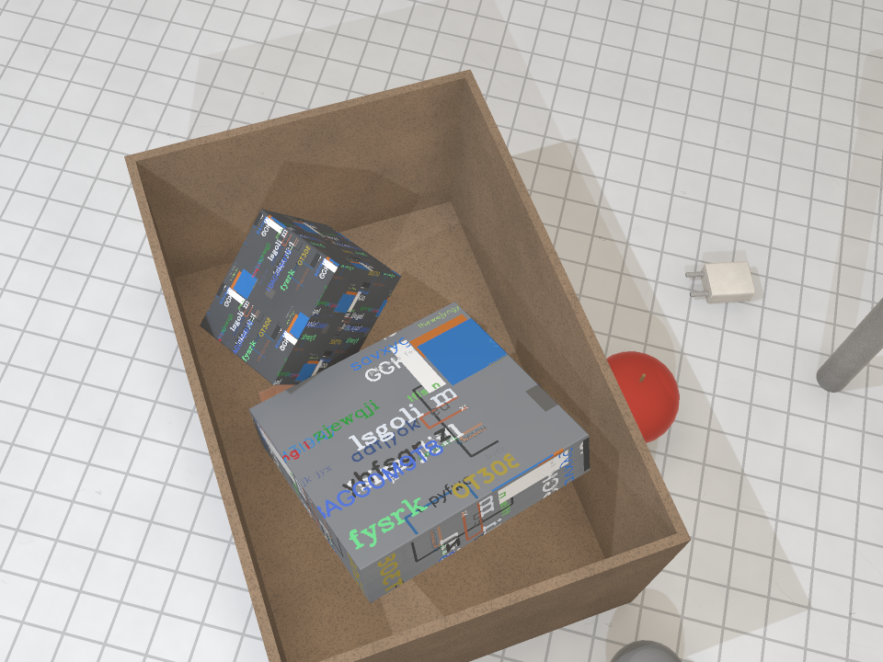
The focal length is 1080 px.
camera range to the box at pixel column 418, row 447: 69.2 cm
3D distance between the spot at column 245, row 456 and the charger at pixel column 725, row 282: 42.3 cm
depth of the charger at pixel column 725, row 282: 91.8 cm
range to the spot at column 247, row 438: 84.8 cm
